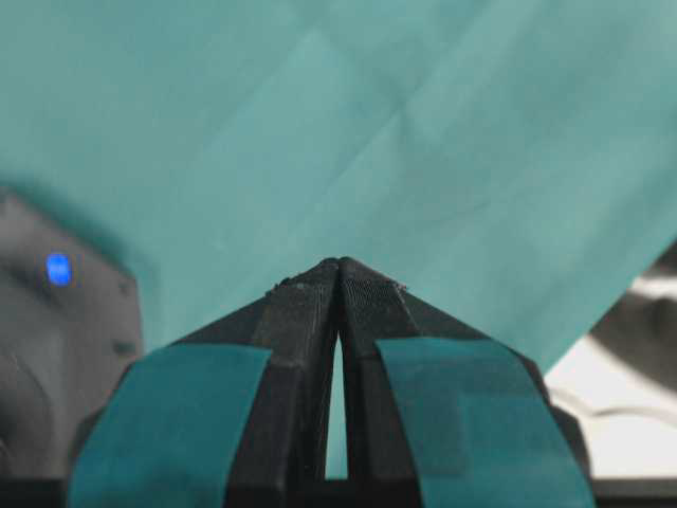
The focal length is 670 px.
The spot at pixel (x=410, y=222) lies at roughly 45.4 centimeters from the camera.
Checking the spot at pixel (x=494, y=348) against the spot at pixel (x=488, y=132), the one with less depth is the spot at pixel (x=494, y=348).
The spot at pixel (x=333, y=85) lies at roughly 40.9 centimeters from the camera.
